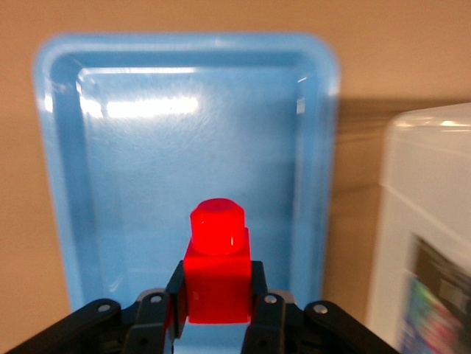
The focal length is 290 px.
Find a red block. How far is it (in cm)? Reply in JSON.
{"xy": [216, 261], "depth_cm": 12.8}
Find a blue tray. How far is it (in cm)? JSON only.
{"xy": [159, 125], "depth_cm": 28.3}
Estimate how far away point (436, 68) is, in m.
0.27
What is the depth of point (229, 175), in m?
0.29
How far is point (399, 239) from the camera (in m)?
0.25
